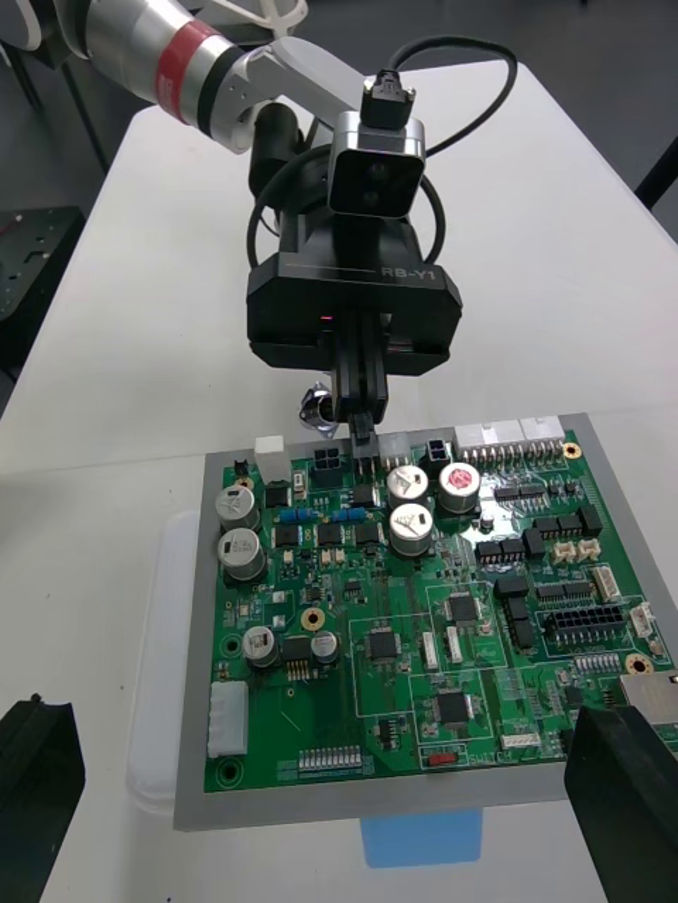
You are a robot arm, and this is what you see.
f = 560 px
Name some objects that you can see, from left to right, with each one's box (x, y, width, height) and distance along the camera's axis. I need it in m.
gray flat tray: [174, 413, 504, 418], 0.186 m
green circuit board: [205, 432, 469, 361], 0.212 m
blue sticky note: [360, 810, 123, 58], 0.216 m

